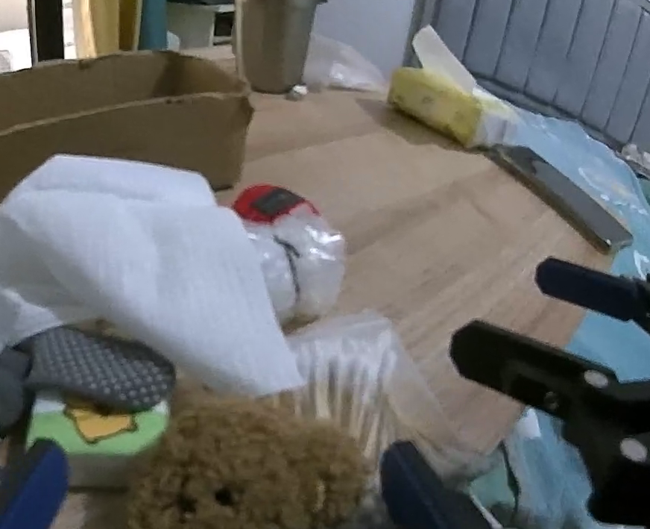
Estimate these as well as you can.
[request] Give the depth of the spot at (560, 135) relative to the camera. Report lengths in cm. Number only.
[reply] 172.6
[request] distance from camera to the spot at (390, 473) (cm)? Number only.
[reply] 10.3
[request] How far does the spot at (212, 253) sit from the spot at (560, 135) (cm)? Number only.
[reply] 198.1
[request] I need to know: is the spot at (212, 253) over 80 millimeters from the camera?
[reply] Yes
